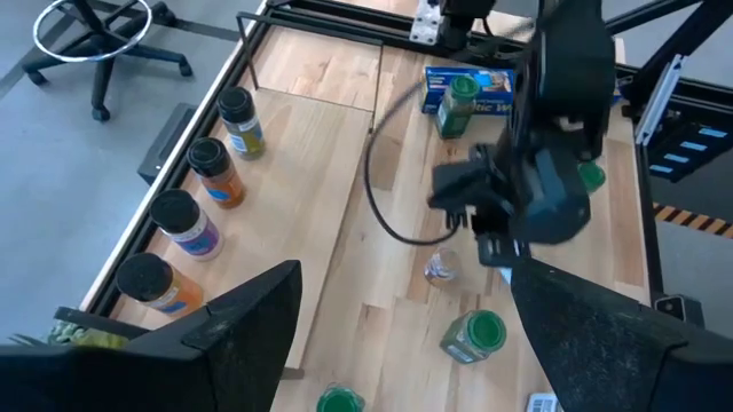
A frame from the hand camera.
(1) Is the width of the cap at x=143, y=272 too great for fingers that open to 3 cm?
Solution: yes
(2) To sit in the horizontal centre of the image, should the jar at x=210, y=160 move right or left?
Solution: right
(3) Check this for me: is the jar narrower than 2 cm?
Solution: no
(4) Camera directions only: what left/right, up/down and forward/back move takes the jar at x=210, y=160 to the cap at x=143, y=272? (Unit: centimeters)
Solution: 3.6 cm to the left, 11.6 cm down and 6.7 cm back
